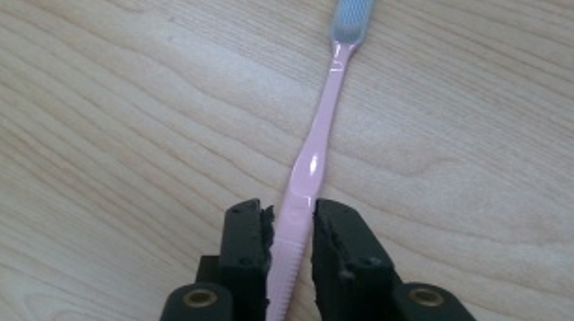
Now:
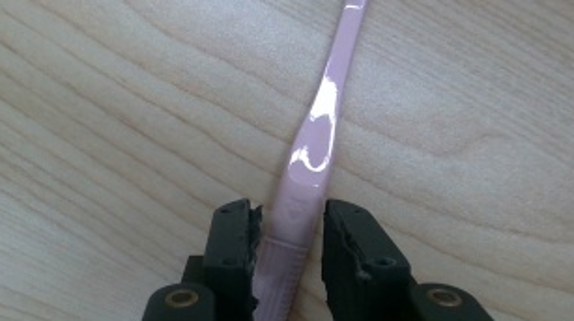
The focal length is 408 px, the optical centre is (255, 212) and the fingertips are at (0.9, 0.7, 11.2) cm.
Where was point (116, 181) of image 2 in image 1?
[163, 197]
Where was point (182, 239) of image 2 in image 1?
[209, 241]
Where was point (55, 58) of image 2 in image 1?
[125, 111]
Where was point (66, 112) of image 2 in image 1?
[130, 147]
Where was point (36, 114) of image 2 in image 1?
[108, 149]
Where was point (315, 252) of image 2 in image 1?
[308, 251]
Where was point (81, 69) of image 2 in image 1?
[143, 118]
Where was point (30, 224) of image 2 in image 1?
[97, 230]
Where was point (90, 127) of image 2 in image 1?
[146, 158]
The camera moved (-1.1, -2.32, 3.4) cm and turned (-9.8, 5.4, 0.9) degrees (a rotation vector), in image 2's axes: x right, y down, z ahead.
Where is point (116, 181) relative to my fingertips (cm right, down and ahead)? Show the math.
Match in image 1: (163, 197)
Lens distortion: small
Without the rotation = (163, 197) rotated by (9.8, -5.4, -0.9) degrees = (118, 126)
Disparity in y = 126 - 181 = -55 px
Pixels from centre = 126 - 212 = -86 px
Depth = (focal length × move down - pixels from centre × move ahead) / disparity = (408 × (-2.32) - (-86) × 3.4) / (-55) = (-946.56 - (-292.4)) / (-55) = -654.16 / (-55) = 11.9 cm
Right of the camera = (x - centre x) × depth / focal length = (116 - 255) × 11.9 / 408 = -4.1 cm
Down from the camera = (y - centre y) × depth / focal length = (181 - 212) × 11.9 / 408 = -0.9 cm
From the fingertips = (right, down, depth) - fingertips = (-4.1, -0.9, 11.9) - (0.9, 0.7, 11.2) = (-5.0, -1.6, 0.7) cm
Between the fingers? maybe
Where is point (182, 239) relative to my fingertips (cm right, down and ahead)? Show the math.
Match in image 1: (209, 241)
Lens distortion: small
Without the rotation = (209, 241) rotated by (9.8, -5.4, -0.9) degrees = (169, 172)
Disparity in y = 172 - 239 = -67 px
Pixels from centre = 172 - 212 = -40 px
Depth = (focal length × move down - pixels from centre × move ahead) / disparity = (408 × (-2.32) - (-40) × 3.4) / (-67) = (-946.56 - (-136)) / (-67) = -810.56 / (-67) = 12.1 cm
Right of the camera = (x - centre x) × depth / focal length = (182 - 255) × 12.1 / 408 = -2.2 cm
Down from the camera = (y - centre y) × depth / focal length = (239 - 212) × 12.1 / 408 = 0.8 cm
From the fingertips = (right, down, depth) - fingertips = (-2.2, 0.8, 12.1) - (0.9, 0.7, 11.2) = (-3.1, 0.1, 0.9) cm
Between the fingers? maybe
